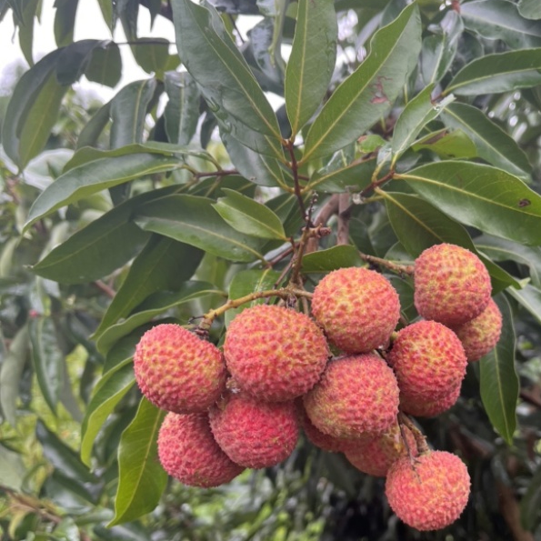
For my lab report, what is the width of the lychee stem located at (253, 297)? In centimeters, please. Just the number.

0.3

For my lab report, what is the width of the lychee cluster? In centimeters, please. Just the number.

13.0

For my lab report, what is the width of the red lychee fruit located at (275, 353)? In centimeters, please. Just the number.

3.4

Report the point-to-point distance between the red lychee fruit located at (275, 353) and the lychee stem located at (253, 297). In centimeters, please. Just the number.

3.0

